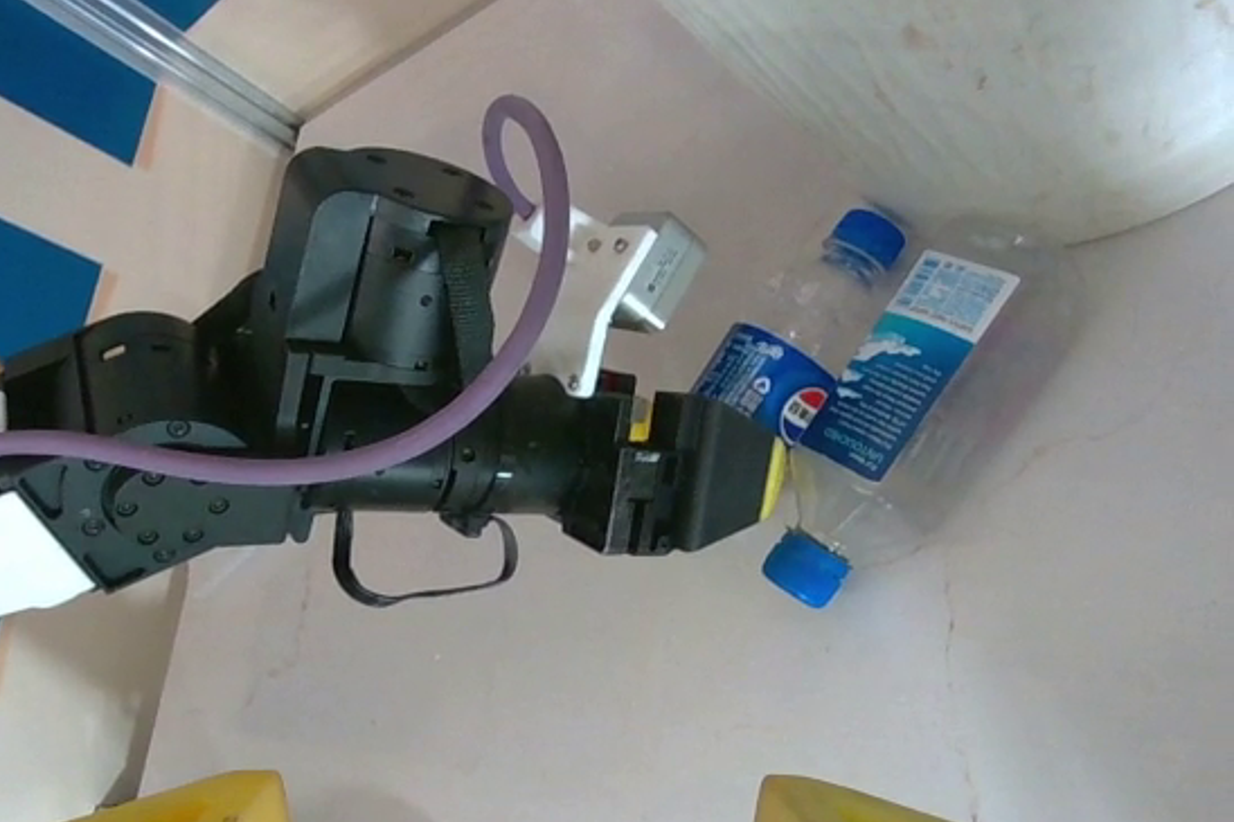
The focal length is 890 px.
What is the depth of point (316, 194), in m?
0.254
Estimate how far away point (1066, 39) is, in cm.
25.2
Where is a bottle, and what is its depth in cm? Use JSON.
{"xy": [967, 343], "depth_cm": 32.2}
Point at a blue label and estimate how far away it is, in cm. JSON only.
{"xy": [771, 381], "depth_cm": 37.2}
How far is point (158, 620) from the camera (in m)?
0.860
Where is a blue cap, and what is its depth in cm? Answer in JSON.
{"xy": [807, 568], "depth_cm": 35.4}
